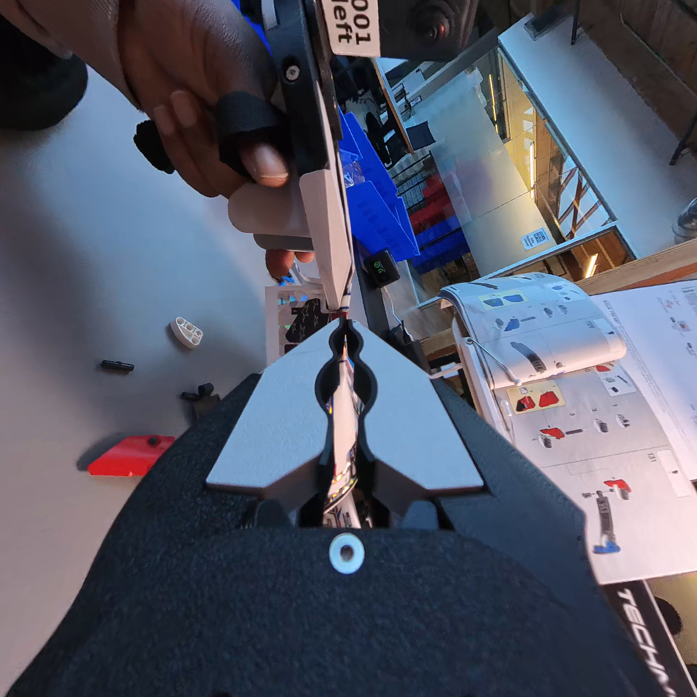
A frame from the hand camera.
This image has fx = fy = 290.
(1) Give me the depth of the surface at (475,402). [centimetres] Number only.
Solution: 45.3
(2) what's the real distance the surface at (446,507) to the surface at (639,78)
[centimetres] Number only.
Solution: 577.4
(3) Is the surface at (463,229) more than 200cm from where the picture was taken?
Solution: Yes.
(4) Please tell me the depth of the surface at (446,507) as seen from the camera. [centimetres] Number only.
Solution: 6.0
